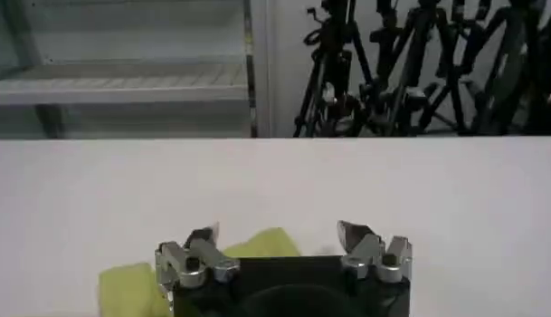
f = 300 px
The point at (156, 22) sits 110.7 cm from the camera.
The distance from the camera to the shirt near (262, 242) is 24.1 cm.
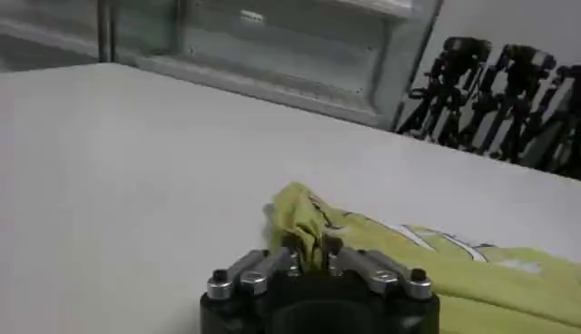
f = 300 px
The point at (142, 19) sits 109.0 cm from the camera.
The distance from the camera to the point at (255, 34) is 131.5 cm.
